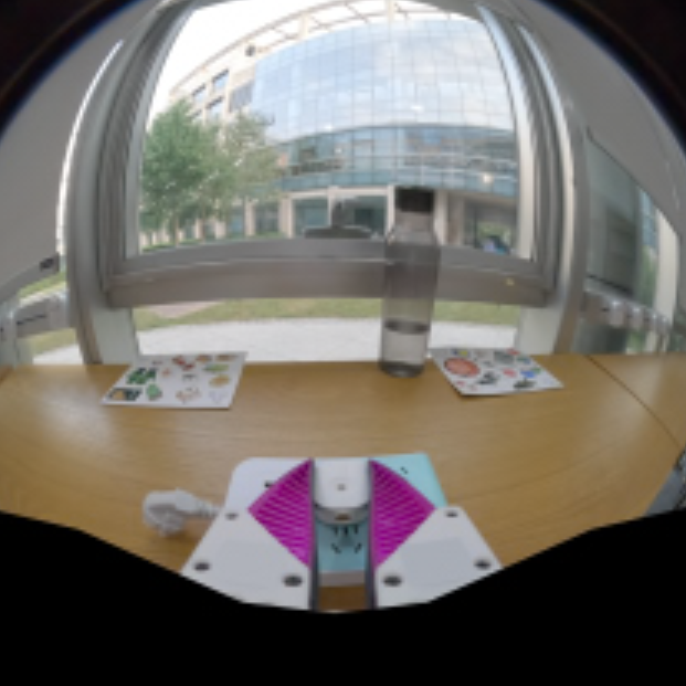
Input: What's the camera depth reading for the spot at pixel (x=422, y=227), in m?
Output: Approx. 0.327 m
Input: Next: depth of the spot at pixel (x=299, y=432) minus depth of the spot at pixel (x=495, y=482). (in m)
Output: Approx. 0.070 m
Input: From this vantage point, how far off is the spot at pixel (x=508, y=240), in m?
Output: Approx. 0.495 m
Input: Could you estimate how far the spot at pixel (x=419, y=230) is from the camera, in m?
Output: Approx. 0.328 m
